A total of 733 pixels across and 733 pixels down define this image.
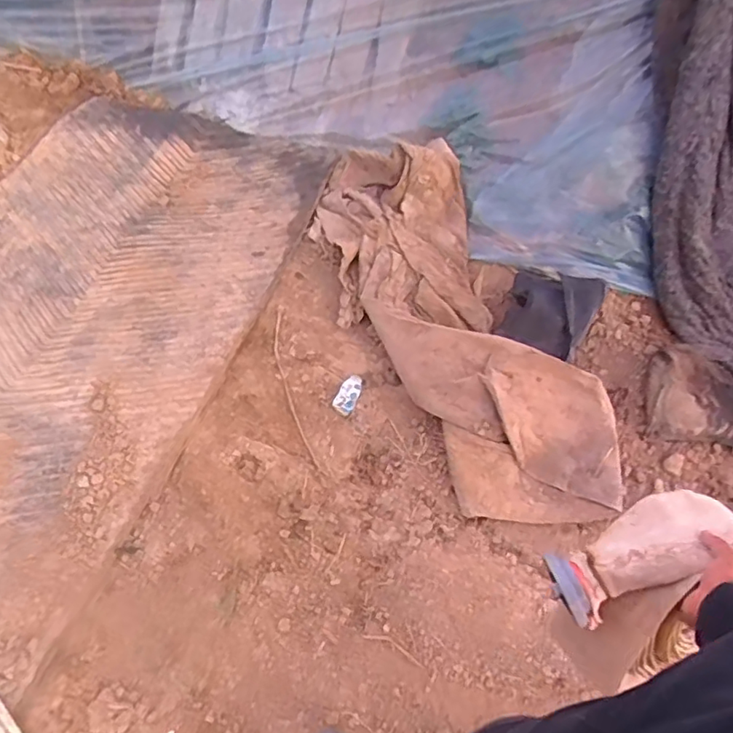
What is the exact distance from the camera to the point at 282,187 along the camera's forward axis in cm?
265.6

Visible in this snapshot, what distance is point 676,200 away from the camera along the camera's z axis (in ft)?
7.084

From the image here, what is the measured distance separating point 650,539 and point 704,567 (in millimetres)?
66

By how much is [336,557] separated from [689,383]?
1242 millimetres

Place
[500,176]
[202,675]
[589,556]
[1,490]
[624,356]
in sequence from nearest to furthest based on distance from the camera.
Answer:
1. [589,556]
2. [202,675]
3. [1,490]
4. [624,356]
5. [500,176]

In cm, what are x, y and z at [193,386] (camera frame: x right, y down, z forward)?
(-58.9, 7.1, 190.9)

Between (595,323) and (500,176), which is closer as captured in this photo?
(595,323)

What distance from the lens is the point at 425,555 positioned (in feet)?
5.209

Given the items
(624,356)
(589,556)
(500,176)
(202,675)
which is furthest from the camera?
(500,176)

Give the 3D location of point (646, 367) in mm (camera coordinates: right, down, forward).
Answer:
(952, 8, 1977)

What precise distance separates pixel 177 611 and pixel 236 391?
727 mm

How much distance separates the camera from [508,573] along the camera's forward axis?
1.580 metres

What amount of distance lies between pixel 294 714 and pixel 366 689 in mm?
186

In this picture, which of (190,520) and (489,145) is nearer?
(190,520)

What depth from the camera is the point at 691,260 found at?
6.974ft

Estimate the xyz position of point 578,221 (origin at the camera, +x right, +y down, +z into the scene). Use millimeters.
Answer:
(823, -561, 2278)

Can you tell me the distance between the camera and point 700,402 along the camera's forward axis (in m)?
1.832

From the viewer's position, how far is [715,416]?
181.6 centimetres

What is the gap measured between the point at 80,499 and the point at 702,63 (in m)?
2.578

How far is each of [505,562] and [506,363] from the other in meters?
0.614

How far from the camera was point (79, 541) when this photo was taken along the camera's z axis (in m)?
1.558

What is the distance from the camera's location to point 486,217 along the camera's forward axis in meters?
2.428

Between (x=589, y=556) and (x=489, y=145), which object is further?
(x=489, y=145)
